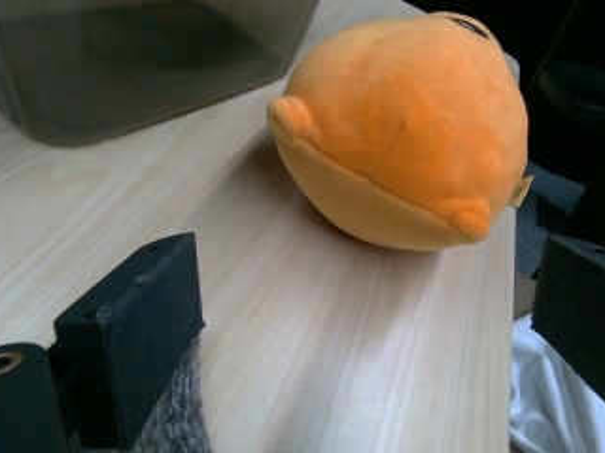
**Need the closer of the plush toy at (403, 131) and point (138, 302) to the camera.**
Point (138, 302)

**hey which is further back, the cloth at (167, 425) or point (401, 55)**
Point (401, 55)

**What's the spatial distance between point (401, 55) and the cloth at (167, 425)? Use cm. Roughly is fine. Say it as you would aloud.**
Sixteen centimetres

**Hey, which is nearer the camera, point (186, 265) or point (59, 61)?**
Point (186, 265)

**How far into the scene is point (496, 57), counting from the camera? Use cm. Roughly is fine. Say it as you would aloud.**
Nineteen centimetres

